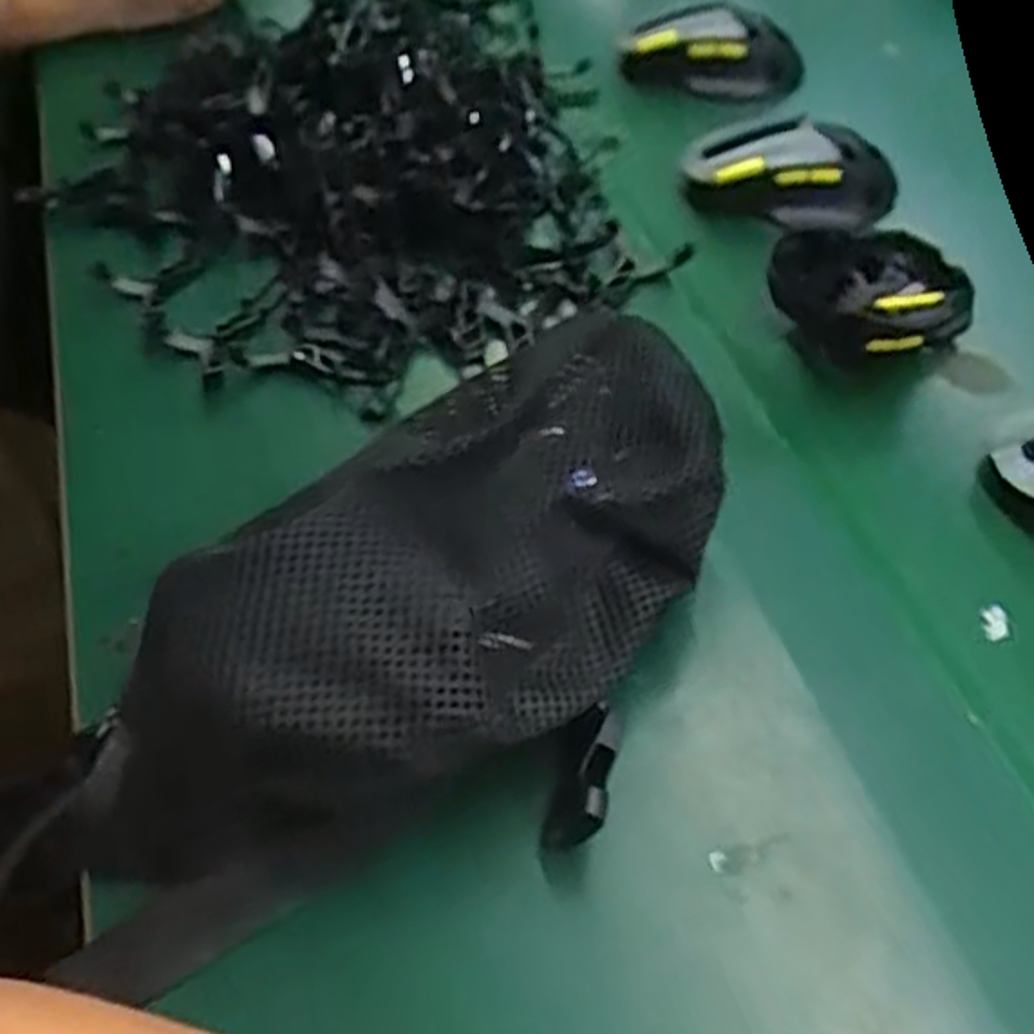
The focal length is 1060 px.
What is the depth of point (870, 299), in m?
0.48
